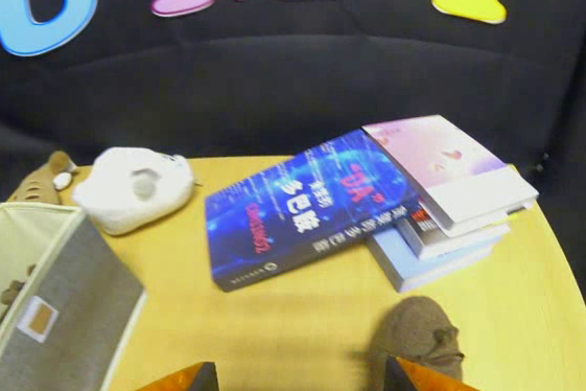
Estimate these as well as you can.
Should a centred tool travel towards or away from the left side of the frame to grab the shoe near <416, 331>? Away from.
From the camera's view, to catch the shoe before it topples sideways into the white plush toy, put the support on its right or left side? Left.
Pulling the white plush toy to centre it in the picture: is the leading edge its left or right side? Right.
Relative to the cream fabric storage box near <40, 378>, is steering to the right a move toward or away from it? Away from.
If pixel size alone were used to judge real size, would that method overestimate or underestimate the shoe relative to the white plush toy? Overestimate.
